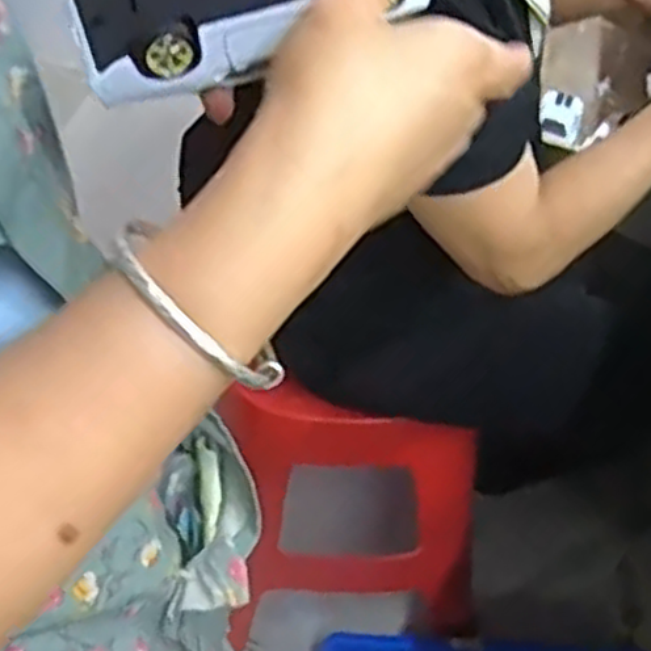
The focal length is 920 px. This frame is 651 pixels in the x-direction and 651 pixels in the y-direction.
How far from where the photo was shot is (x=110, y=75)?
334 mm

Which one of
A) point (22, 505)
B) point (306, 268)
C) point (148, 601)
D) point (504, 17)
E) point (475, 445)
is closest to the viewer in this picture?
point (22, 505)

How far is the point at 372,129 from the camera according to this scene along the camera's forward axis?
262mm

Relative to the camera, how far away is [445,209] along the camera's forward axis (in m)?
0.62

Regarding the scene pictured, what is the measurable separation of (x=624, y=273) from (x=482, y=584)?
1.880 ft

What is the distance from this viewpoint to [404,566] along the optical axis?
1.06 metres

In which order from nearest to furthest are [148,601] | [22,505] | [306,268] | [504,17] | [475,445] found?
[22,505]
[306,268]
[148,601]
[504,17]
[475,445]

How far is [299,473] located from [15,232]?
39.48 inches

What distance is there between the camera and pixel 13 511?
0.752ft

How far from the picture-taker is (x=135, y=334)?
244mm

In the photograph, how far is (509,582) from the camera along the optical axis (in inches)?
49.83

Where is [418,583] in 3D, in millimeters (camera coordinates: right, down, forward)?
(111, 311, 1078)

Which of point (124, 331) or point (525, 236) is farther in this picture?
point (525, 236)

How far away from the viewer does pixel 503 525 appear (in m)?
1.34

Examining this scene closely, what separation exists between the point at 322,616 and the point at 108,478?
1102 millimetres

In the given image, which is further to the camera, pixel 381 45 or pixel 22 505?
pixel 381 45

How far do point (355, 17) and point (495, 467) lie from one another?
2.623 ft

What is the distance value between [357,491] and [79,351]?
1088 mm

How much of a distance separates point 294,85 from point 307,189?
0.110 ft

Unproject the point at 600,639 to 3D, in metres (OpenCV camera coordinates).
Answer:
(0.381, 0.436, 1.206)

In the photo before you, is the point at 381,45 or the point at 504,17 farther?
the point at 504,17

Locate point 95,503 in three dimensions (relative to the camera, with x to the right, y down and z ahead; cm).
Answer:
(-5.9, 4.6, 24.1)

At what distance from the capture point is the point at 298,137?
25.4cm
